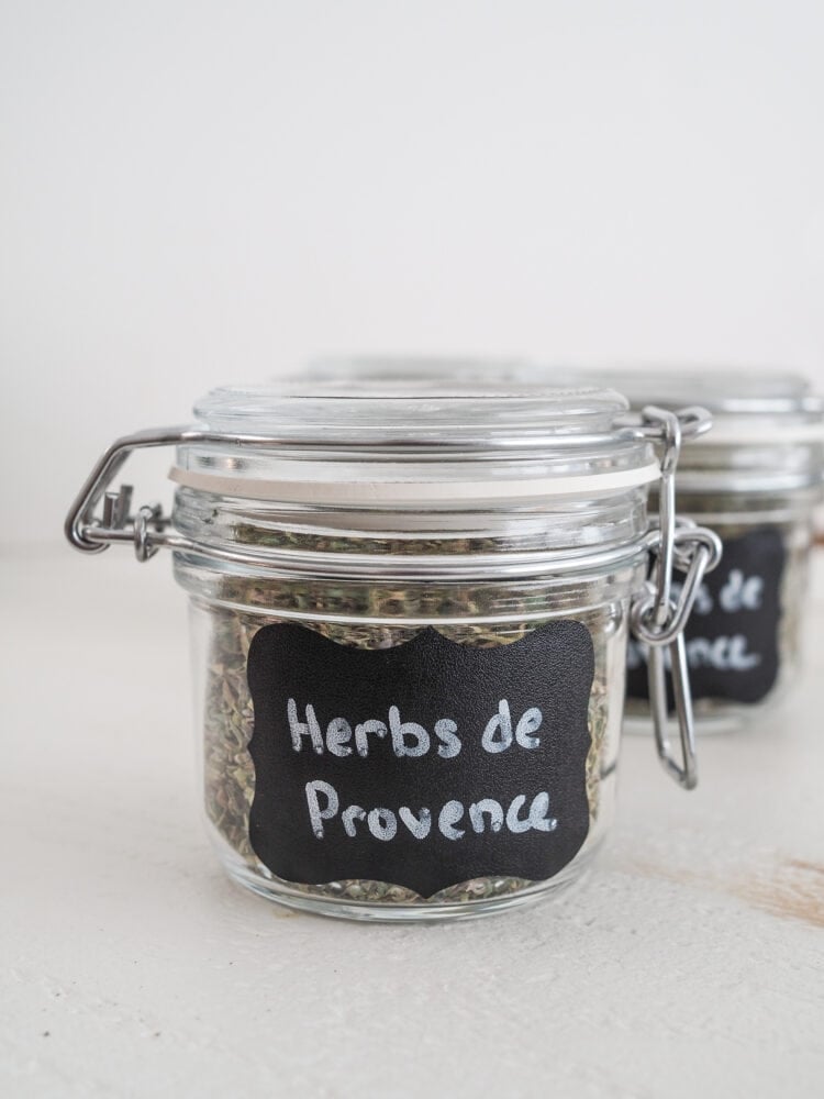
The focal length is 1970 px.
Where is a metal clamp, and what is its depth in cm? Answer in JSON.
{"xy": [669, 610], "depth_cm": 41.6}
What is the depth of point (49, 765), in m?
0.482
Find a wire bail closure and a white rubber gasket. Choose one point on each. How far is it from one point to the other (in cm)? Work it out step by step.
Wire bail closure: pixel (645, 612), depth ≈ 41.9 cm
White rubber gasket: pixel (413, 488), depth ≈ 36.1 cm
Difference in the image plane ≈ 5.5 cm
Depth difference = 41.9 - 36.1 = 5.8 cm
Distance = sqrt(difference in the image plane^2 + depth difference^2) = sqrt(5.5^2 + 5.8^2) = 8.0 cm
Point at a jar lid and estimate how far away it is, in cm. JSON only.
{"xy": [414, 443], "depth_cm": 36.4}
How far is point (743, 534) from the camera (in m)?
0.508
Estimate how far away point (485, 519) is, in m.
0.367
